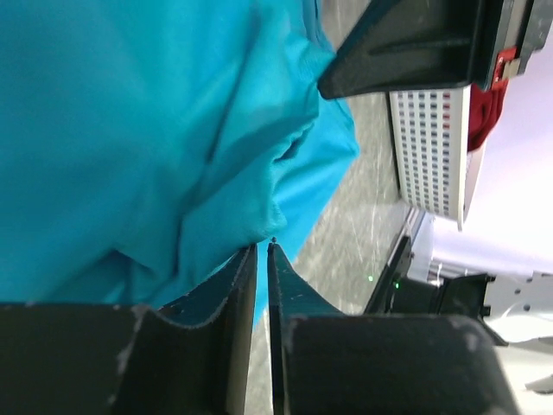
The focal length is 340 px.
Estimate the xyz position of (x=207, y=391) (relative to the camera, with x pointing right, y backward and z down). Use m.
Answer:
(-0.011, -0.055, 0.030)

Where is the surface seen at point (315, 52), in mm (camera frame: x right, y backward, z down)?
(24, -198, -93)

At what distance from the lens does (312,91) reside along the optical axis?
20.4 cm

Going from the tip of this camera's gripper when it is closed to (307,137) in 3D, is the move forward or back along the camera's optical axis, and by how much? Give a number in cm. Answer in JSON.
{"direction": "forward", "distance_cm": 7.6}

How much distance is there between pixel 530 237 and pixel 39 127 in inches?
31.04

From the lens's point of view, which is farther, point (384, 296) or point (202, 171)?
point (384, 296)

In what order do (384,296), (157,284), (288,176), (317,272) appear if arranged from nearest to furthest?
(157,284)
(288,176)
(317,272)
(384,296)

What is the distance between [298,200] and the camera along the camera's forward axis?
236mm

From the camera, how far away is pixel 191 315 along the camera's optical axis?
7.1cm

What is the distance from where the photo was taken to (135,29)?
0.125 metres

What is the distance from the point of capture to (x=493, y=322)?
38.6 cm

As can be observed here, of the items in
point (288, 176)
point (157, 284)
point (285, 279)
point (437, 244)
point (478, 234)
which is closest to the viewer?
point (285, 279)

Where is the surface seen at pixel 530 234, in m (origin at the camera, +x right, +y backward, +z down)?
(0.492, -0.644, 0.048)

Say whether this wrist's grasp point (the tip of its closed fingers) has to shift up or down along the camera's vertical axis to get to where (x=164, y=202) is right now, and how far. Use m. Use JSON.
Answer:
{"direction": "up", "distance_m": 0.021}

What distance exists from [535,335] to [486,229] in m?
0.363

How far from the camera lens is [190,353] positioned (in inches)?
1.70

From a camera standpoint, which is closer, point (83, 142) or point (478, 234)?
point (83, 142)

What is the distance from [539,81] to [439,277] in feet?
1.468

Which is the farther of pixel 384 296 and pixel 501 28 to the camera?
pixel 384 296

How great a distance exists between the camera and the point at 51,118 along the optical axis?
109 mm

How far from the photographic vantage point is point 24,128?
0.105 m

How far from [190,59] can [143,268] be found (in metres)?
0.092

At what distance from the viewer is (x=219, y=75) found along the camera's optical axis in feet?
0.531

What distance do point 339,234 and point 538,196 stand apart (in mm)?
479

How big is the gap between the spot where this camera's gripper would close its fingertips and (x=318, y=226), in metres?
0.153

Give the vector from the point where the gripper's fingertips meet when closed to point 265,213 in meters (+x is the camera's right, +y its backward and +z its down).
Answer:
(0.002, 0.003, -0.016)

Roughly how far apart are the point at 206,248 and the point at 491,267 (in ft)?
2.595
